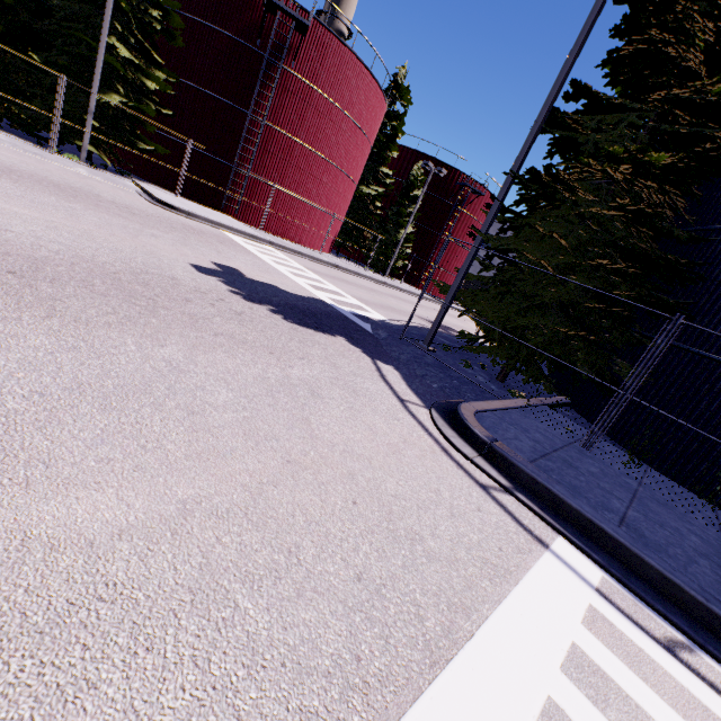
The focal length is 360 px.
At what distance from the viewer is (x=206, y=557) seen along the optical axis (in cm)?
229

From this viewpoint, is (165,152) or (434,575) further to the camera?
(165,152)

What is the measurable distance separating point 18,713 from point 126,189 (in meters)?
19.5

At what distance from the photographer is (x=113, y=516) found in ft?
7.47

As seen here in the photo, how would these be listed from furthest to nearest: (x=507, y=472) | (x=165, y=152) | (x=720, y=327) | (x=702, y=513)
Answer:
(x=165, y=152) > (x=720, y=327) > (x=702, y=513) > (x=507, y=472)

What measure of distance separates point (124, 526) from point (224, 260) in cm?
991

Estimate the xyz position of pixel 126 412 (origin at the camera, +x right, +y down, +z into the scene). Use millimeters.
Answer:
(-2061, 462, 3178)

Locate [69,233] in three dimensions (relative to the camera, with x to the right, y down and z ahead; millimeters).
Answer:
(-5708, -2484, 7066)

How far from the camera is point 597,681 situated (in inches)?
105

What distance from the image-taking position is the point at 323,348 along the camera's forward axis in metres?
7.14

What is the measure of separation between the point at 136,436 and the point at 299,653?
205 centimetres

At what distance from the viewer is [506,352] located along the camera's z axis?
34.1 ft

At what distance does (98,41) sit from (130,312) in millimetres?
21856

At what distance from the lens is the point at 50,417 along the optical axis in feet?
9.13

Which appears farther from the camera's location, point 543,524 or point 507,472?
point 507,472

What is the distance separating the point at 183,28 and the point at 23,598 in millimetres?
25565

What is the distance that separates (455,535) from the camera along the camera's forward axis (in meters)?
3.53

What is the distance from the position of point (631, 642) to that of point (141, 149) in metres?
26.5

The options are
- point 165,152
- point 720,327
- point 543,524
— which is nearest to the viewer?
point 543,524

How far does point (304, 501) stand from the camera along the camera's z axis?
309cm

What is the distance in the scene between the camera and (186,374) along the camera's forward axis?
4160 millimetres

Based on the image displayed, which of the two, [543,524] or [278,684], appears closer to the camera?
[278,684]

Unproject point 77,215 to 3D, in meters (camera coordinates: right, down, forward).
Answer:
(-6.72, -3.43, 8.55)
